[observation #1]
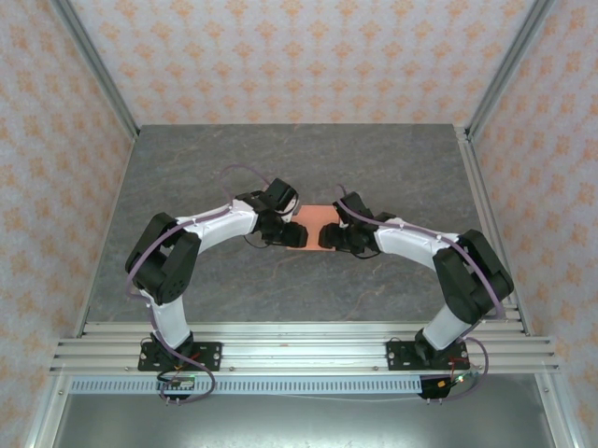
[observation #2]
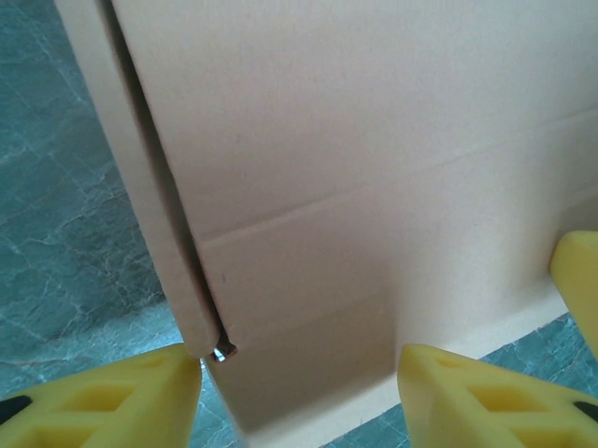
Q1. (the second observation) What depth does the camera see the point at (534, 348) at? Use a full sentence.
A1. Seen from the camera, the point at (534, 348) lies at a depth of 174 millimeters.

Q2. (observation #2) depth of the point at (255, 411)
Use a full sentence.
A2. In camera coordinates, the point at (255, 411) has a depth of 88 millimeters.

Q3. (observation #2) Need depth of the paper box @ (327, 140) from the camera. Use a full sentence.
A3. The distance between the lens and the paper box @ (327, 140) is 76 millimeters.

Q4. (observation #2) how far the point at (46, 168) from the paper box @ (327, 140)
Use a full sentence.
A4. The distance of the point at (46, 168) from the paper box @ (327, 140) is about 74 millimeters.

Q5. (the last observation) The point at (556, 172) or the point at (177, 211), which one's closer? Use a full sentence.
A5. The point at (177, 211) and the point at (556, 172) differ in depth, and the closer of them is the point at (177, 211).

